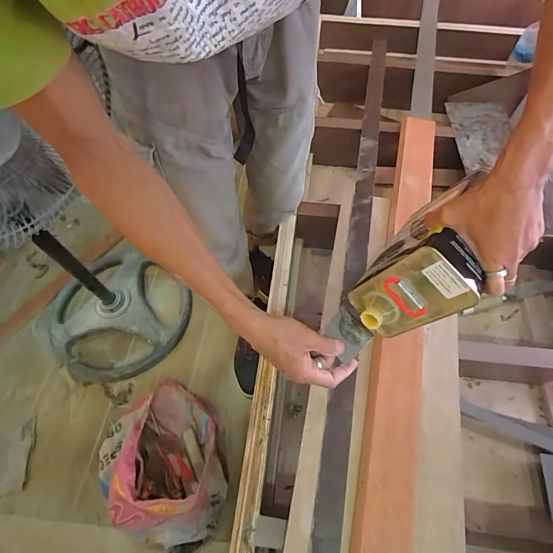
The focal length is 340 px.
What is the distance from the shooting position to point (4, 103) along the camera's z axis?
229 mm

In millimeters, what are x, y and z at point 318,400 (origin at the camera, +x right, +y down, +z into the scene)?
(73, 208, 580)

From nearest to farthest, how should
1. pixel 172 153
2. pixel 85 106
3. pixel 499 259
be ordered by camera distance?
pixel 85 106
pixel 499 259
pixel 172 153

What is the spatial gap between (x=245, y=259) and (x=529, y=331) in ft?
2.299

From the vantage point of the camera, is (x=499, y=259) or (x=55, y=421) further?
(x=55, y=421)

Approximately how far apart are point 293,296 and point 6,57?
63.5 centimetres

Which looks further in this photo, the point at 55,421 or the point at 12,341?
the point at 12,341

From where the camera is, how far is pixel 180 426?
3.083ft

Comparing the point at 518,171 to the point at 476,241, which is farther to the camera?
the point at 476,241

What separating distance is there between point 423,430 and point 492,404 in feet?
0.975

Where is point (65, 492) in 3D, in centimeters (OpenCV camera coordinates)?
(-49.0, 50.3, 85.7)

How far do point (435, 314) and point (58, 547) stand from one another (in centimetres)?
98.2

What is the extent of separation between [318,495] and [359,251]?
1.431 feet

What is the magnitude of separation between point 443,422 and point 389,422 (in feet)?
0.302

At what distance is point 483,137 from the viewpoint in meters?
0.859

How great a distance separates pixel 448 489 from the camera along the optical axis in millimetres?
511

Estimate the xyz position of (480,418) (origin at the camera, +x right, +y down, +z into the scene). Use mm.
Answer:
(417, 287, 678)

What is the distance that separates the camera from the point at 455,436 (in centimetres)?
54.9

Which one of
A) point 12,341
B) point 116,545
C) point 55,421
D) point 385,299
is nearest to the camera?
point 385,299

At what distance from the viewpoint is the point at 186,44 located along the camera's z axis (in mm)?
231

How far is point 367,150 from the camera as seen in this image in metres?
0.835

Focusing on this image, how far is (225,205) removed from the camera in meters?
0.602

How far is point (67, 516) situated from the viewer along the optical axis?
83.1 centimetres
